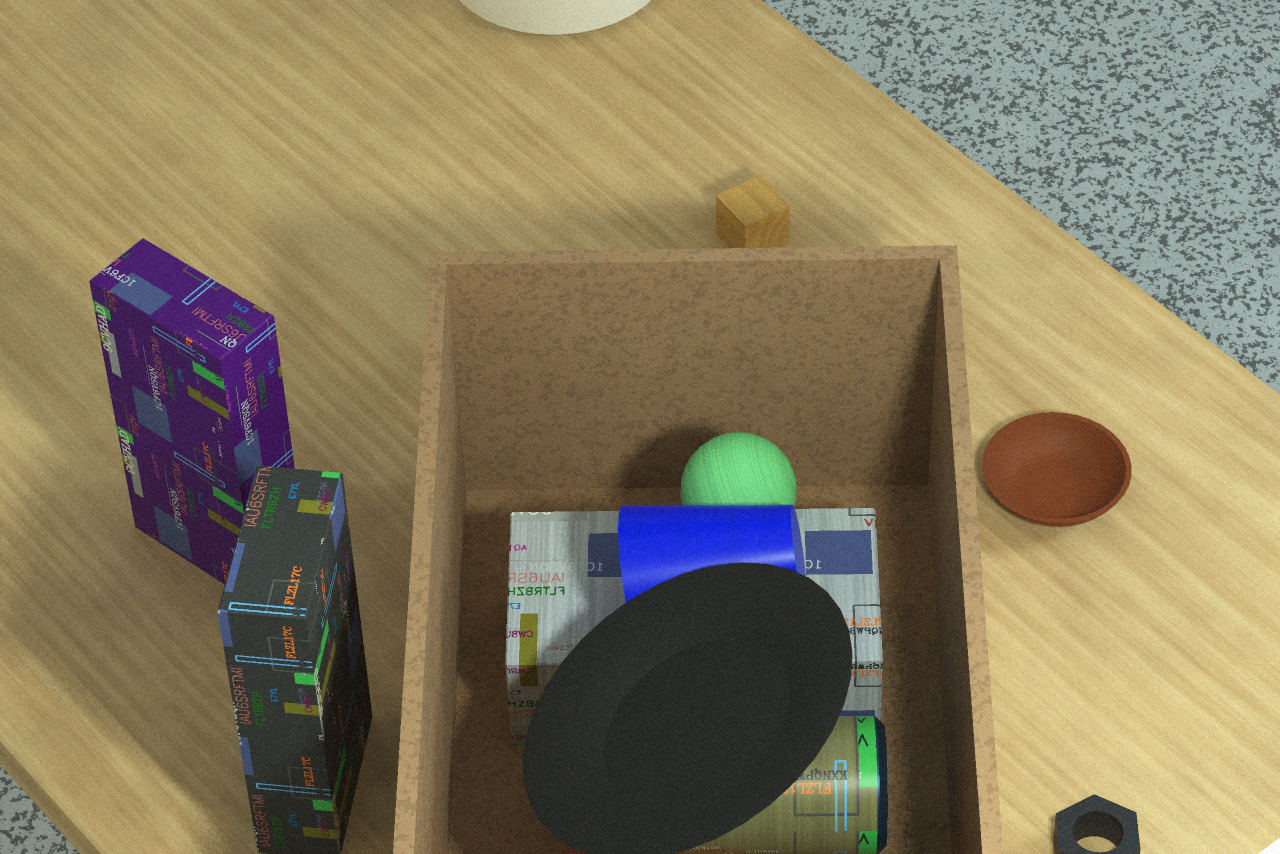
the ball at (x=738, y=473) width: 0.05 metres.
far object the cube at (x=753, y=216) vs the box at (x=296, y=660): The cube.
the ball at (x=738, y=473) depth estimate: 1.78 metres.
